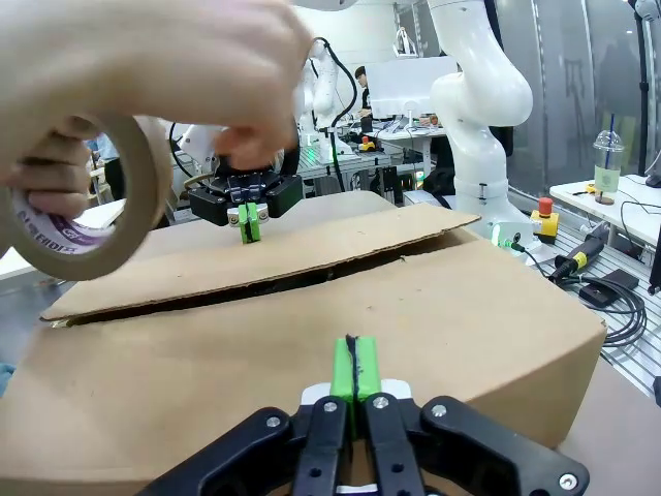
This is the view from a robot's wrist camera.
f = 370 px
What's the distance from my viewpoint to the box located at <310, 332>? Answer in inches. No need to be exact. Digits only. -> 8
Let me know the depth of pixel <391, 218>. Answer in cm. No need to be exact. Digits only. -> 34
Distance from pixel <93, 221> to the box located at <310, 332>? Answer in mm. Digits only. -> 1121
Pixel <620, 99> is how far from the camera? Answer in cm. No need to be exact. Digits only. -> 197
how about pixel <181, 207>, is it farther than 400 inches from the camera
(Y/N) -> N
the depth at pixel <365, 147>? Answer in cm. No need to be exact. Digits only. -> 244
